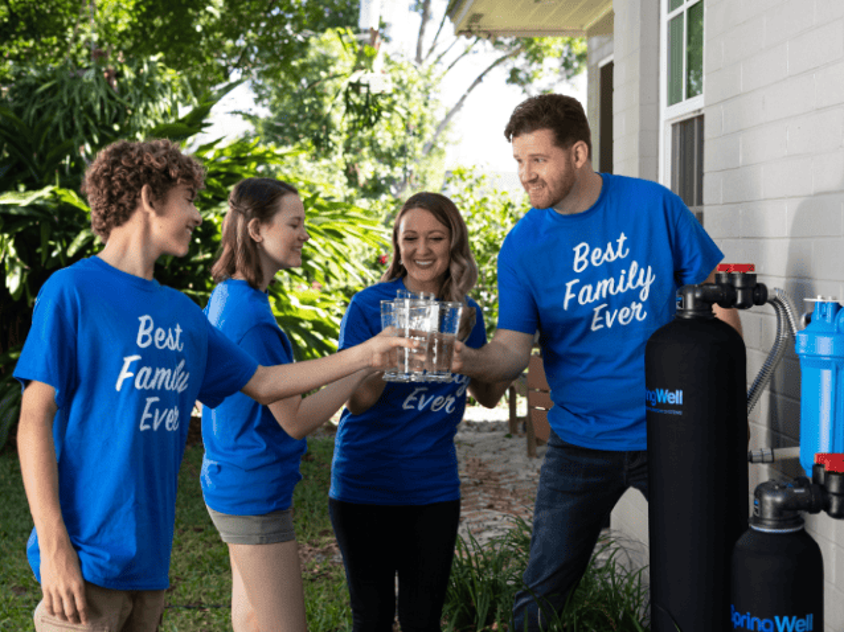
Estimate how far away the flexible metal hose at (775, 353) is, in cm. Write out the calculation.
Endpoints: (776, 288), (750, 415)
Real size: about 38.6 cm
Size in the image = sqrt((776 - 750)^2 + (415 - 288)^2) = 130 px
Focal length: about 880 px
Distance = focal length * real size / size in the image = 880 * 38.6 / 130 = 261.3 cm
